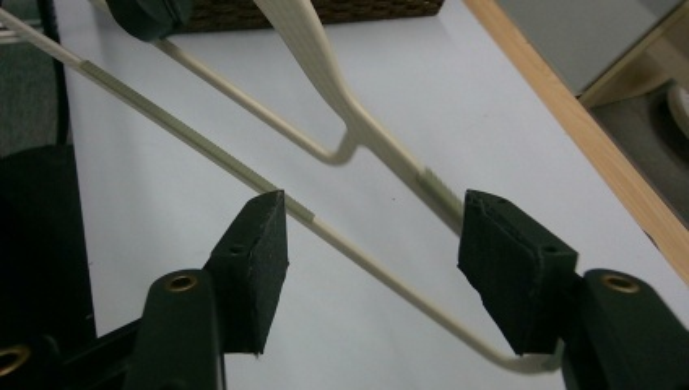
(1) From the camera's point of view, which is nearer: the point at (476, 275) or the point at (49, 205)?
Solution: point at (476, 275)
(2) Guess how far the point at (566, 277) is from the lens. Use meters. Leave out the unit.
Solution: 0.070
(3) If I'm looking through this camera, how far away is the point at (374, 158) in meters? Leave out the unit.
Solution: 0.341
